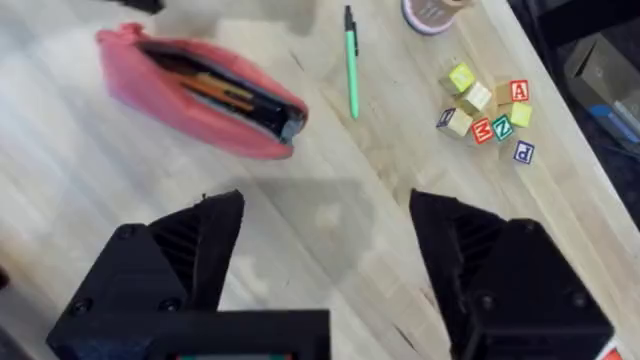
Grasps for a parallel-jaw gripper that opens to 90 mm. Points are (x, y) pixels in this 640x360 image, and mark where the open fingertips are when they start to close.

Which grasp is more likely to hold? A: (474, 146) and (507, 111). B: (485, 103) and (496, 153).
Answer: B

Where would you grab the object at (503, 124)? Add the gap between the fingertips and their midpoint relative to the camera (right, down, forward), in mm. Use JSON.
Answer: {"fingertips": [[480, 110], [494, 146]], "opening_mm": 56, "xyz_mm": [235, -67, 529]}

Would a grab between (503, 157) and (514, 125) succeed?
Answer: No

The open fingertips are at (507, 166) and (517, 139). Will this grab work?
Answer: Yes

